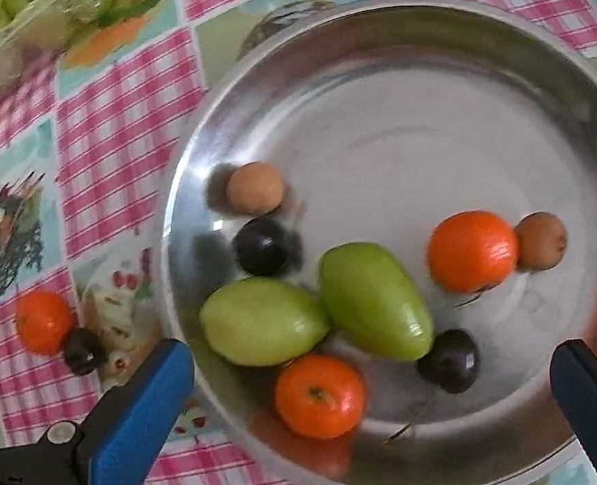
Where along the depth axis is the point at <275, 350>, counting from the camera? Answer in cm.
17.0

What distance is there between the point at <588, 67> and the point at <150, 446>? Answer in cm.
21.9

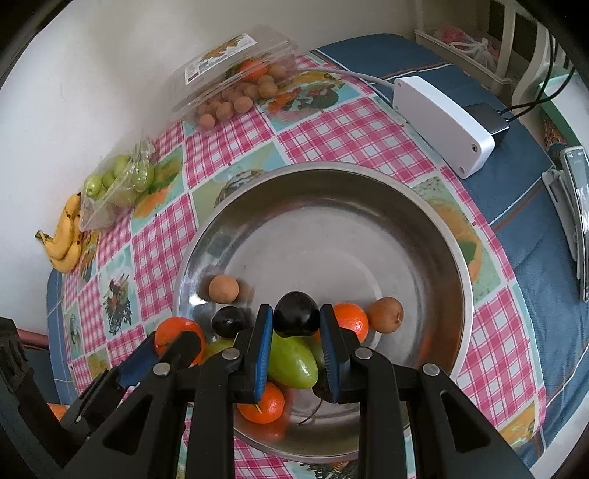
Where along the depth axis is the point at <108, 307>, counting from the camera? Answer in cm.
26.2

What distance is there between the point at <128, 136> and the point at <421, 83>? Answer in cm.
46.9

